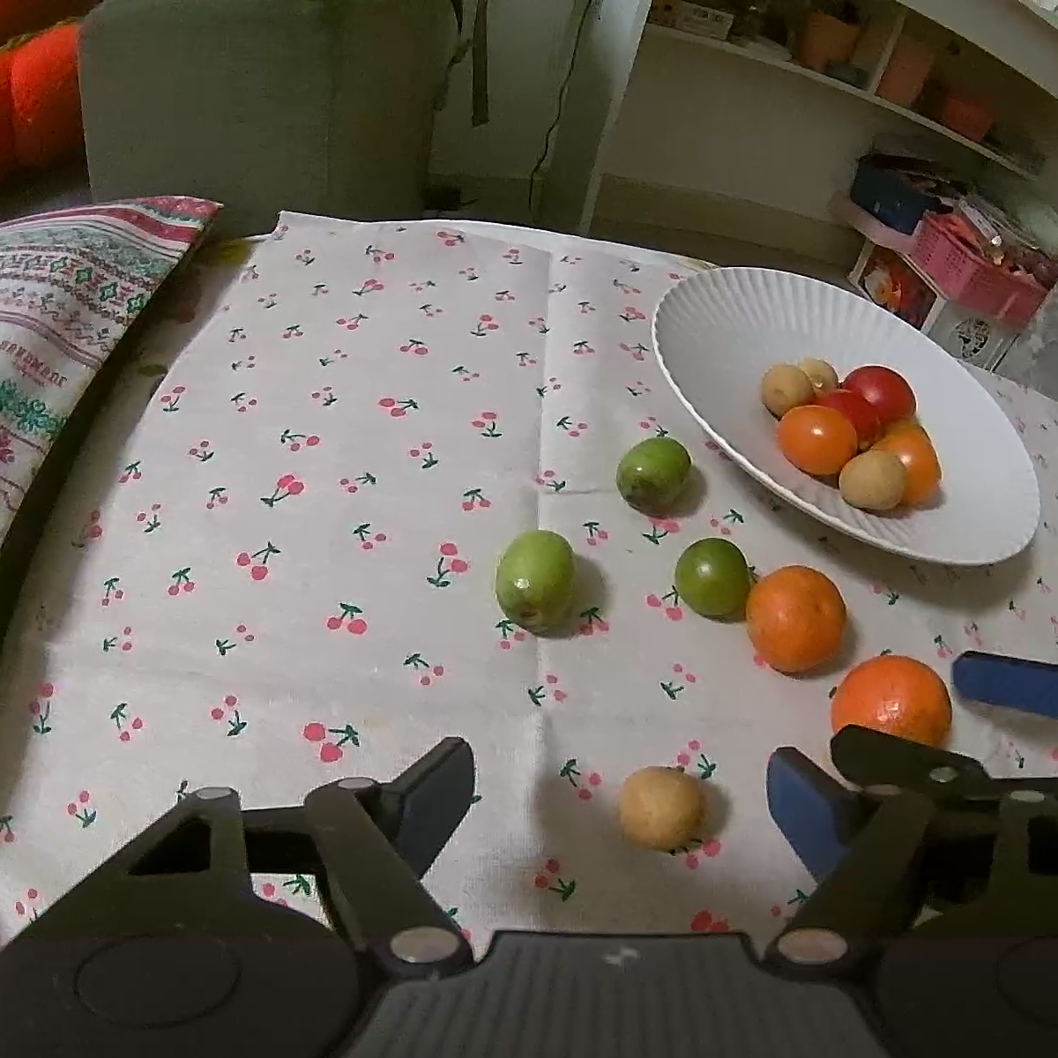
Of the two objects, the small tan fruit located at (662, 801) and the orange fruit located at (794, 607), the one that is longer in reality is the orange fruit.
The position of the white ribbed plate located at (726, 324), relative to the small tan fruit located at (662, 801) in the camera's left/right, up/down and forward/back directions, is 4.2 cm right, 19.8 cm up and 13.4 cm forward.
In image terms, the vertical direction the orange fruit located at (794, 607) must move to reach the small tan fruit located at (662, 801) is down.
